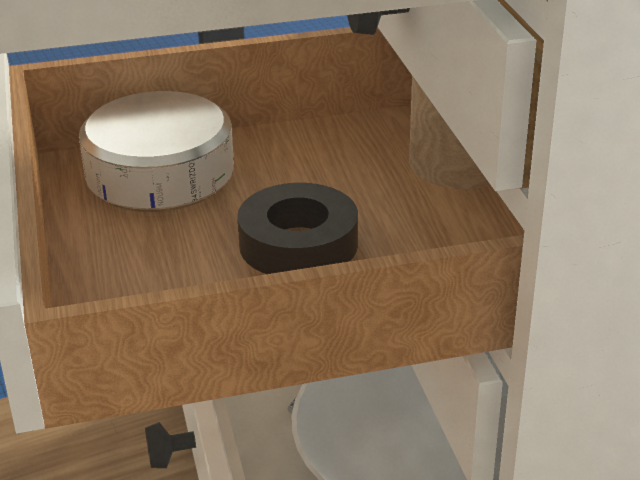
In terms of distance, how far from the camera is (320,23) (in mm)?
3035

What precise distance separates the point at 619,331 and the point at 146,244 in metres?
0.25

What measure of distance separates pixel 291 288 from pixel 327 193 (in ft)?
0.43

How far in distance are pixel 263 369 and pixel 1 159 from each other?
164mm

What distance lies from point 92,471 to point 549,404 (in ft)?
1.10

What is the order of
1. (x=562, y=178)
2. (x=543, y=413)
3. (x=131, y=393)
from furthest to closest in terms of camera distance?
(x=543, y=413) > (x=131, y=393) > (x=562, y=178)

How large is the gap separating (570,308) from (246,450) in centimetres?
29.4

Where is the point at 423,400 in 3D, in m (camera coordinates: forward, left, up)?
(0.759, -0.068, -0.105)

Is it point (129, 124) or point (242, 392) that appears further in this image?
point (129, 124)

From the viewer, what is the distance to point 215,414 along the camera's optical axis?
66.1cm

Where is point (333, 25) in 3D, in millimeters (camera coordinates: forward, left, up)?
(3023, -35, 558)

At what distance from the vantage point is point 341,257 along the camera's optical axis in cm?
58.8

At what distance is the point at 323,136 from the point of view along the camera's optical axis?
2.317 feet

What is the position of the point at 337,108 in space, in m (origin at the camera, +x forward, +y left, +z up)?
(0.727, -0.011, 0.082)

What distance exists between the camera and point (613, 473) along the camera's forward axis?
57.0cm

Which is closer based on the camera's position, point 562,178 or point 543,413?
point 562,178

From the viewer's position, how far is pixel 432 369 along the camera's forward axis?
622 millimetres

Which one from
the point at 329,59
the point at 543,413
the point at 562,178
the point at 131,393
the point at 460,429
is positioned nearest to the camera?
the point at 562,178

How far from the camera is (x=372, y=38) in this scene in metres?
0.71

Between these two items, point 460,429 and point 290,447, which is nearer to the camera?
point 460,429

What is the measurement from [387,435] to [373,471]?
0.03m

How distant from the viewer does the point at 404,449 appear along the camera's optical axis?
0.72 metres

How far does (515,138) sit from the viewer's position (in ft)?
1.56
